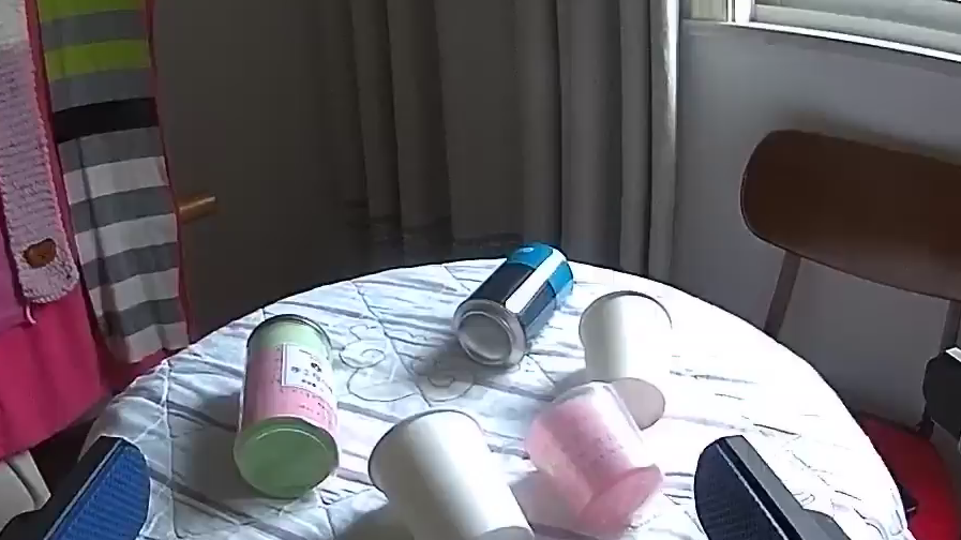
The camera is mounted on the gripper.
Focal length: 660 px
Input: Suppose a pointer is wrongly resting on the white paper cup at pixel (x=449, y=500) instead of the pink translucent cup at pixel (x=594, y=458). To fix it, should it slide left or right in the picture?
Output: right
Input: Is it wrong to say that the white paper cup at pixel (x=449, y=500) sits right of the pink translucent cup at pixel (x=594, y=458) from the camera's point of view?
Output: yes
Input: Suppose a camera move to centre the pink-and-green cup at pixel (x=288, y=415) is too large. Which side of centre will the pink-and-green cup at pixel (x=288, y=415) end up on, right or left?
Output: right
